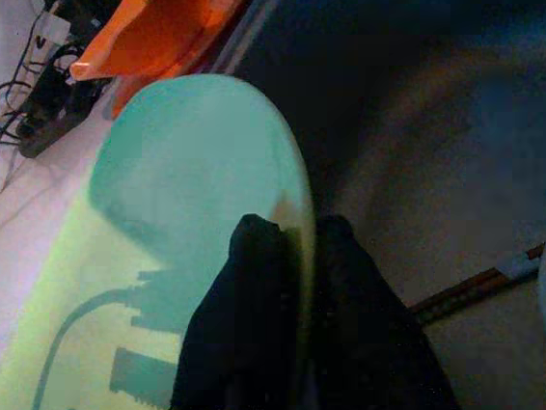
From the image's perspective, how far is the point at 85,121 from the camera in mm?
594

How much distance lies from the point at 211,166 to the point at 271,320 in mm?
93

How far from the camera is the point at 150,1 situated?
30.3 centimetres

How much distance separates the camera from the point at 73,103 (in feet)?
1.92

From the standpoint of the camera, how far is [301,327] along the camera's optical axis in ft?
0.24

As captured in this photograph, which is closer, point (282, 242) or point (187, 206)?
point (282, 242)

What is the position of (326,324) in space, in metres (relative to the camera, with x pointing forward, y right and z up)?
(0.068, 0.009, -0.021)

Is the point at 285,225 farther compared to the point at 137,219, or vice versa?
the point at 137,219

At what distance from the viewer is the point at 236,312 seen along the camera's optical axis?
64 millimetres

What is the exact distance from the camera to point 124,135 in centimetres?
20.7

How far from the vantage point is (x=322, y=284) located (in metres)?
0.07

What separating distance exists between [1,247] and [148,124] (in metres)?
0.49

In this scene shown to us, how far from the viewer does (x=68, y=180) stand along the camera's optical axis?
0.47m

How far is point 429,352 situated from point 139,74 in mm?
391

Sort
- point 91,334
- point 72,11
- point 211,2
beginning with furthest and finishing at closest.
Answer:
point 72,11
point 211,2
point 91,334

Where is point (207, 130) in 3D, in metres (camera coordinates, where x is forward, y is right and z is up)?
(0.150, -0.025, 0.029)

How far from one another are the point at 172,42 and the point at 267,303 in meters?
0.35

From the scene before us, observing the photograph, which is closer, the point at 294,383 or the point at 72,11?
the point at 294,383

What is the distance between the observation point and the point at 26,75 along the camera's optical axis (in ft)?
2.44

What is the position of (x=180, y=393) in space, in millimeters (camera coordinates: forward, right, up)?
(61, -15, -30)

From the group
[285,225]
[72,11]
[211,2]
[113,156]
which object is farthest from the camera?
[72,11]

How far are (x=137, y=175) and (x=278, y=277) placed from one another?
148 millimetres
